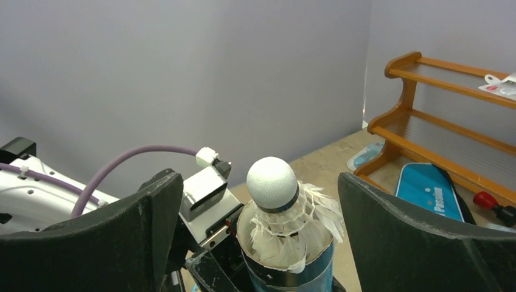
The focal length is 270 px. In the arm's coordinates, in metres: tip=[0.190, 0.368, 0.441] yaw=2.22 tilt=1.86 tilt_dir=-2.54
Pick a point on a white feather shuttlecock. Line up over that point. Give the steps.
White feather shuttlecock: pixel (298, 220)
Spot straight below the gripper: (260, 177)
Gap right in the image ≈ 0.018 m
Gap up in the image ≈ -0.009 m
Image right, in the arm's axes = (cos(yaw), sin(yaw)) = (cos(2.22), sin(2.22)) = (-0.605, 0.797)
Image up, in the arm's axes = (-sin(yaw), cos(yaw)) = (-0.797, -0.605)
Move = gap right * image right + gap up * image up = 0.018 * (-0.605, 0.797) + (-0.009) * (-0.797, -0.605) = (-0.004, 0.020) m
Target = tip + move = (0.190, 0.368) + (-0.004, 0.020) = (0.186, 0.388) m
Distance to move = sqrt((-0.004)^2 + 0.020^2) = 0.02040 m
Lined up already (within 0.02 m)? 0.02040 >= 0.02, so no
